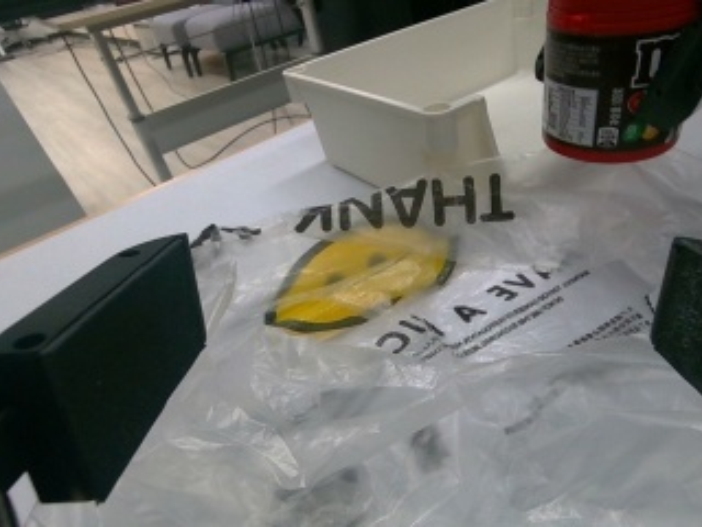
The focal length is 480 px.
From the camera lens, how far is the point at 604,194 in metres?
0.245

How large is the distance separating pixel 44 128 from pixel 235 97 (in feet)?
6.015

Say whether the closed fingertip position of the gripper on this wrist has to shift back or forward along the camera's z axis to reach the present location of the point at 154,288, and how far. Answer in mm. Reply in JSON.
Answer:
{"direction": "back", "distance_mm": 29}

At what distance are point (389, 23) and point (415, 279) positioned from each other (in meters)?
1.508

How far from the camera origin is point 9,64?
397.5 centimetres

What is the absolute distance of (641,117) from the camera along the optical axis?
193 millimetres

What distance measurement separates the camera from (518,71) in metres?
0.522

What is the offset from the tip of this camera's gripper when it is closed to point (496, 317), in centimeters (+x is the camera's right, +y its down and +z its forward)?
(5.3, 2.5, 12.2)

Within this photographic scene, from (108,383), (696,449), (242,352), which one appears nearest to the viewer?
(108,383)

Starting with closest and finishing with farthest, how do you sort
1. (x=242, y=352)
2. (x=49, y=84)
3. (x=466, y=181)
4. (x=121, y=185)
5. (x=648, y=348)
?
(x=648, y=348) < (x=242, y=352) < (x=466, y=181) < (x=121, y=185) < (x=49, y=84)

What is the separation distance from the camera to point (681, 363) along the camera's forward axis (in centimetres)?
8.4

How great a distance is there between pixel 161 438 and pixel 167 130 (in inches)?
49.88

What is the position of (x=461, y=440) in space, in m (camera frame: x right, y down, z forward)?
(0.043, 0.068, 0.180)

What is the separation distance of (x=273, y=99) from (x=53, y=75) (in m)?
3.087

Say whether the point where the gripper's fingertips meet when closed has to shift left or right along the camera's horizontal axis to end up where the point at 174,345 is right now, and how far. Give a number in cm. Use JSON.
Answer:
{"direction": "left", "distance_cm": 5.1}

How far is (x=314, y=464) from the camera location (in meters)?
0.176

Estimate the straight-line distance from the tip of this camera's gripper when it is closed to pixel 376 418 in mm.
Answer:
100

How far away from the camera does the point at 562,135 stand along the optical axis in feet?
0.712

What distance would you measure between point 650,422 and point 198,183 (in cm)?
39.0

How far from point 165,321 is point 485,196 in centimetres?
21.4

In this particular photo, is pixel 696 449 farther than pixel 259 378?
No

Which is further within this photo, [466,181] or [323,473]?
[466,181]

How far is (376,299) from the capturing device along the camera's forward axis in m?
0.250

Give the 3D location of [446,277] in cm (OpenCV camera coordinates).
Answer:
(5.3, 0.8, 26.2)

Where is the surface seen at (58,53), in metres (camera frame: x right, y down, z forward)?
(-2.227, -1.603, 3.839)

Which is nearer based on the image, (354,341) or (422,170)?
(354,341)

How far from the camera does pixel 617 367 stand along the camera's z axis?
0.189 metres
